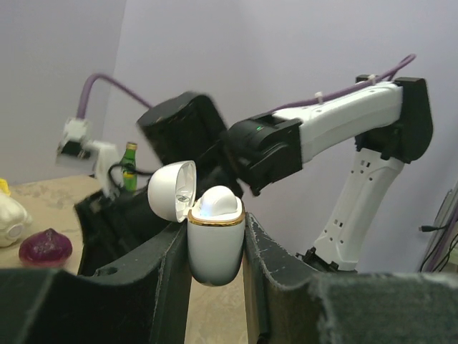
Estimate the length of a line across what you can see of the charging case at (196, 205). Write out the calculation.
Actual size ~ 5.0 cm
Opposite edges: (171, 164), (238, 271)
Size in pixels = sqrt((238 - 171)**2 + (271 - 164)**2) = 126 px
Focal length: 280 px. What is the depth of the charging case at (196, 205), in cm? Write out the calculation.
Distance from the camera = focal length * actual size / size in pixels = 280 * 5.0 / 126 = 11.1 cm
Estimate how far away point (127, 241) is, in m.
0.257
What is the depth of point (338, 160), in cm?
73.2
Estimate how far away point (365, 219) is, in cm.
43.1
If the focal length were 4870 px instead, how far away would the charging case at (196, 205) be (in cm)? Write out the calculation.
Distance from the camera = focal length * actual size / size in pixels = 4870 * 5.0 / 126 = 193.3 cm
